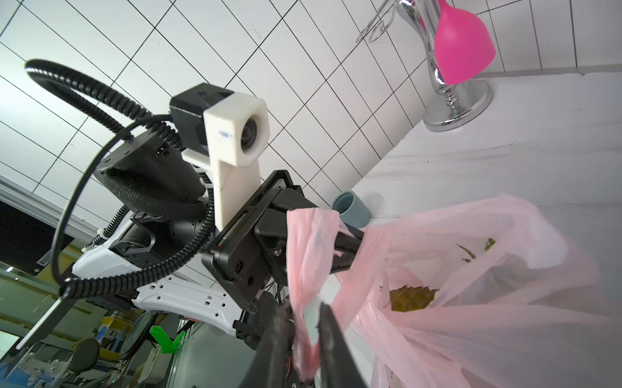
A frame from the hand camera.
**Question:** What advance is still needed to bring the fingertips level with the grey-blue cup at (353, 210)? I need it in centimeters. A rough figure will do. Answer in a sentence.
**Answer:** Along the gripper's pointing direction, the grey-blue cup at (353, 210) lies ahead of the fingertips by 38 cm.

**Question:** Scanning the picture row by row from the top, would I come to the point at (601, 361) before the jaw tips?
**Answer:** No.

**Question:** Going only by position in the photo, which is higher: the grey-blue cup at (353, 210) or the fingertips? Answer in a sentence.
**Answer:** In the photo, the grey-blue cup at (353, 210) appears higher than the fingertips.

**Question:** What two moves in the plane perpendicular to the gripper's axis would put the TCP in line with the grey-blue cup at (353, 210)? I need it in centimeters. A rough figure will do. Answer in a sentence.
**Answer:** To line the gripper up with the grey-blue cup at (353, 210) in its own frame, it should move 12 cm to the right and 17 cm down.

